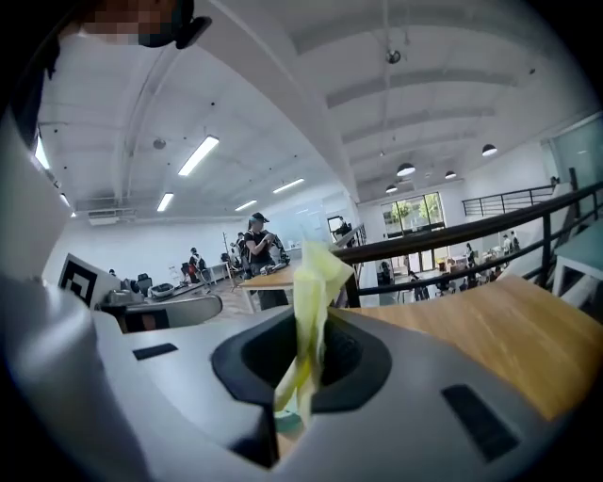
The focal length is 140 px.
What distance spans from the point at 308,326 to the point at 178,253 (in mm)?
5454

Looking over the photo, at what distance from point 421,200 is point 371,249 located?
6160mm

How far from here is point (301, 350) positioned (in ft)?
0.277

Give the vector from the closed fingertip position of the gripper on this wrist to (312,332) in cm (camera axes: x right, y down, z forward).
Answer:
(1.0, 1.1, -2.3)

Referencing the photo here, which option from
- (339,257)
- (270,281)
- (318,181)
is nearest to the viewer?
(339,257)

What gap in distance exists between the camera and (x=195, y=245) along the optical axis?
13.558 feet

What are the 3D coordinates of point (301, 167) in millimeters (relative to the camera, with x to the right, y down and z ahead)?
(-219, -2375, 4537)

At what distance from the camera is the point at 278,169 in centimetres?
445.6

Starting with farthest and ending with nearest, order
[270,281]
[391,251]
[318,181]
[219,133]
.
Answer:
[318,181] → [219,133] → [270,281] → [391,251]

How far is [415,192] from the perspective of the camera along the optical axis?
4.738 meters

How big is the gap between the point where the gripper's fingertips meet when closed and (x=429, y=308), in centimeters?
58.5

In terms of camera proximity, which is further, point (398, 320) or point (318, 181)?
point (318, 181)

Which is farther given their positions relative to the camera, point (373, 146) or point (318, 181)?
point (318, 181)

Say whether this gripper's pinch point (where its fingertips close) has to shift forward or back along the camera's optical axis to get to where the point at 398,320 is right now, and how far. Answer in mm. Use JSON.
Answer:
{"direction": "forward", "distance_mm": 302}

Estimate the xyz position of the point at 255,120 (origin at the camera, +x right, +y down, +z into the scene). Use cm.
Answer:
(-102.3, -229.7, 225.6)

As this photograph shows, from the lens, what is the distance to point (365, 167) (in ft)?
15.772

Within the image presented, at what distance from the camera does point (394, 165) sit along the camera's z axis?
15.676 feet

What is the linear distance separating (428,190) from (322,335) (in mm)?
6781

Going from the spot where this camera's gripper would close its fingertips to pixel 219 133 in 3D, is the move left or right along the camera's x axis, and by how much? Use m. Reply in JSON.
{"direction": "left", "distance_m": 1.773}

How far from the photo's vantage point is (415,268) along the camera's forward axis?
5086 millimetres

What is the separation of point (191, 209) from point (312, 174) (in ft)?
14.655

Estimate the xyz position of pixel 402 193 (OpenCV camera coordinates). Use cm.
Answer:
(382.8, -174.4, 495.4)

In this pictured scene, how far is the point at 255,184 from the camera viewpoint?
16.484ft

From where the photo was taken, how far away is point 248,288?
4.385ft

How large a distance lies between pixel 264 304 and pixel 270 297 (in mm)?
130

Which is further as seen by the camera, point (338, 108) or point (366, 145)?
point (366, 145)

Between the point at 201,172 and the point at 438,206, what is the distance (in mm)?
8362
